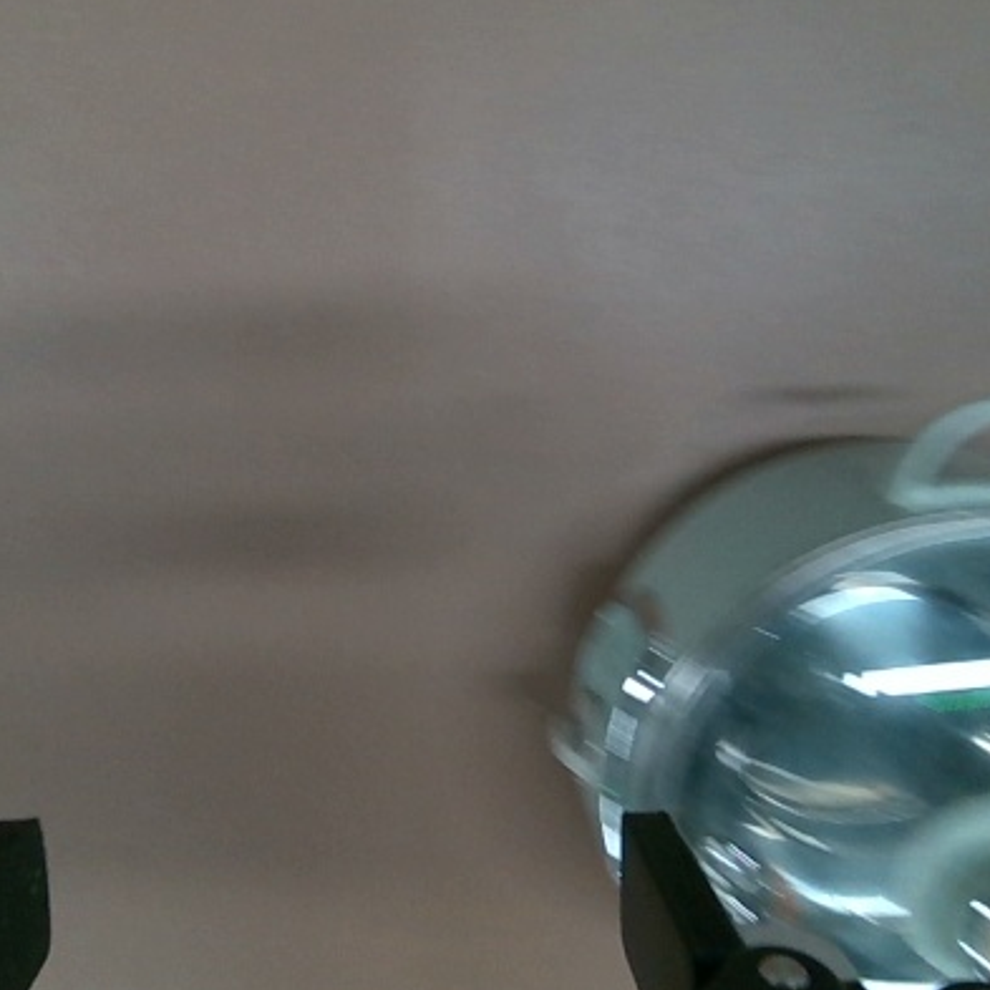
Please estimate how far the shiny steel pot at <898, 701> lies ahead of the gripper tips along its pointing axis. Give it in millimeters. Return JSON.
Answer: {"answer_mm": 242}
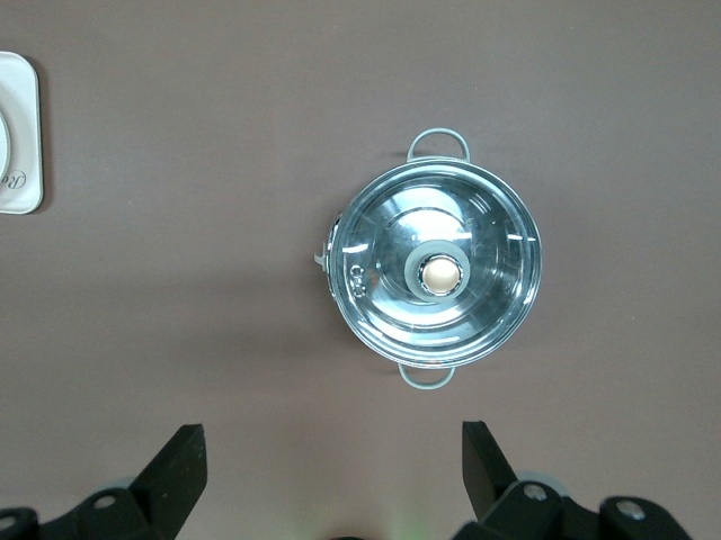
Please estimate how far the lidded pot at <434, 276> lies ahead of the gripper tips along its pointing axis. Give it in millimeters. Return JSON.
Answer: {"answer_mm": 284}
